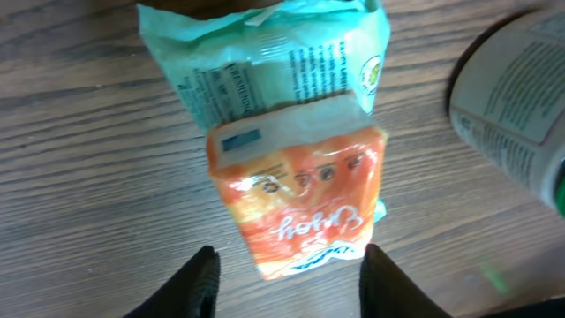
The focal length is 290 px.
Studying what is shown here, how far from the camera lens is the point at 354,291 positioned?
0.800ft

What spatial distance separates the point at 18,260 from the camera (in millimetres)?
156

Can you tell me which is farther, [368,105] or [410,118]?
[410,118]

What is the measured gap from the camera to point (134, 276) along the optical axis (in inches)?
7.14

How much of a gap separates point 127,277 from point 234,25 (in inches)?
6.79

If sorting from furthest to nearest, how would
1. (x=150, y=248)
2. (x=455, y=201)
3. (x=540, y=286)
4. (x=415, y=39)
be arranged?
(x=540, y=286) > (x=455, y=201) > (x=150, y=248) > (x=415, y=39)

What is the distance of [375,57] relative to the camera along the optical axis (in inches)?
3.62

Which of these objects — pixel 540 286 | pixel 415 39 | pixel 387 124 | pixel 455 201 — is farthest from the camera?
pixel 540 286

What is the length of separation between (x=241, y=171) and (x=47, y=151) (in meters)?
0.100

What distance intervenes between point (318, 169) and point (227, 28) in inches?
1.96

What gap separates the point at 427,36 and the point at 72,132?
0.156 metres

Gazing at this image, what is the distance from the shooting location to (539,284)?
12.01 inches

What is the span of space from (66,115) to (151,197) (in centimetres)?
5.3

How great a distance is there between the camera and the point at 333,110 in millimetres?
89

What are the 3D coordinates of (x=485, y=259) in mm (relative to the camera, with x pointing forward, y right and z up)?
(250, 178, -88)

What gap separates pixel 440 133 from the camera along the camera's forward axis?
0.511 ft

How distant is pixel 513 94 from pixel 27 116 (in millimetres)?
187

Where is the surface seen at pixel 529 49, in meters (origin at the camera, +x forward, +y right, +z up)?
(0.106, 0.092, 0.042)

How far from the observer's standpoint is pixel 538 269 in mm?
282

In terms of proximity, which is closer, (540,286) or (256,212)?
(256,212)

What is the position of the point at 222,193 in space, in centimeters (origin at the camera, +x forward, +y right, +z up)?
(8.4, -1.8, -1.0)

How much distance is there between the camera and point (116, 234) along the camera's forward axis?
158mm

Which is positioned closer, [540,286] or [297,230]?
[297,230]
